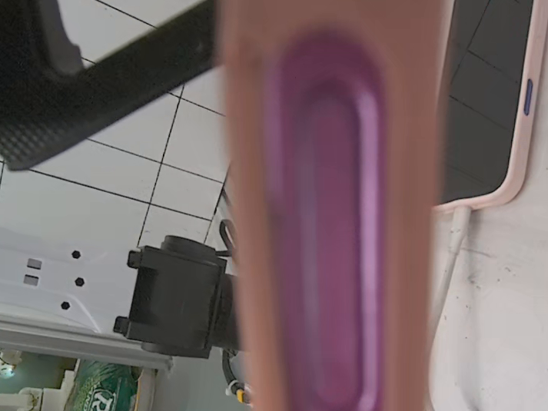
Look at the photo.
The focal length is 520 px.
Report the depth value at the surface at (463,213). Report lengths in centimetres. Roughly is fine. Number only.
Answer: 31
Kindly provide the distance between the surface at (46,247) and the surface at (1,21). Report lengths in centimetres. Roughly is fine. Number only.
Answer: 29
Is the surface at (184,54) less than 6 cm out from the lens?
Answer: no
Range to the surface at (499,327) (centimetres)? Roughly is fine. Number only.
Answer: 26
